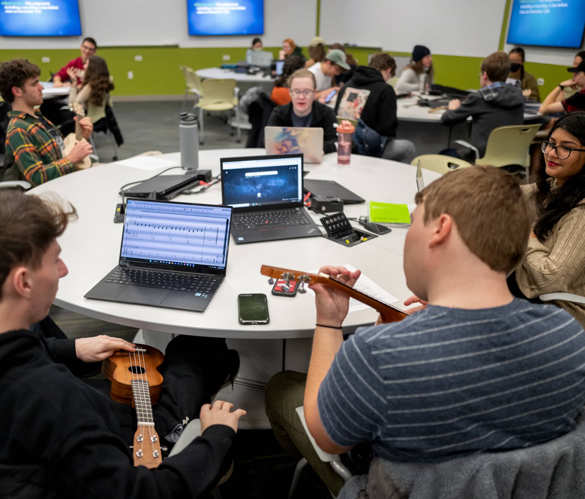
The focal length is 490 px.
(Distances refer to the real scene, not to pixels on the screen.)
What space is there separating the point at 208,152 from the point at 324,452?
8.53 ft

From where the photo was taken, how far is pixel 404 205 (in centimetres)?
241

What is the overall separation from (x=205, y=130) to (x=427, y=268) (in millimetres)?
6847

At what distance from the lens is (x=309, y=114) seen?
11.4ft

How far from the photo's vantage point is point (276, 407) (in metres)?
1.51

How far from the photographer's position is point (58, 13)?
8555mm

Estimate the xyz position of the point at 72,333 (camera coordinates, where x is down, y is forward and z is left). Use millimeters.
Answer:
(467, 2721, 1227)

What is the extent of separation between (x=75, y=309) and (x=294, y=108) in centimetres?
228

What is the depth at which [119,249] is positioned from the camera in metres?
1.96

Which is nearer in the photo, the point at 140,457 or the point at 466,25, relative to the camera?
the point at 140,457

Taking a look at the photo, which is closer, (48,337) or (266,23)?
(48,337)

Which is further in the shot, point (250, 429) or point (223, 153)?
point (223, 153)

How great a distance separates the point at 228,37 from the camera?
378 inches

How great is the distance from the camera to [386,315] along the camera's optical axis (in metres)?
1.37

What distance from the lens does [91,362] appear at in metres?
1.51

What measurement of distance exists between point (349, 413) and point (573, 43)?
7.47m

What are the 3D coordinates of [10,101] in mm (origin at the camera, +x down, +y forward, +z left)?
(-900, 2957, 1714)

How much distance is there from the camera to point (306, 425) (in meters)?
1.05

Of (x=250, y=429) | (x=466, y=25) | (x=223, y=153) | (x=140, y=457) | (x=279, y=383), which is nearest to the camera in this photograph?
(x=140, y=457)

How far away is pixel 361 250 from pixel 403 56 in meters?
7.99

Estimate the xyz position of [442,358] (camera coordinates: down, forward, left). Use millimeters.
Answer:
(191, 854, -262)

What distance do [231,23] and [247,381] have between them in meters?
9.00

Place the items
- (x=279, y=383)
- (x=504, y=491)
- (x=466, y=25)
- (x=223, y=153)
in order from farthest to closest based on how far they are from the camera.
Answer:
(x=466, y=25)
(x=223, y=153)
(x=279, y=383)
(x=504, y=491)
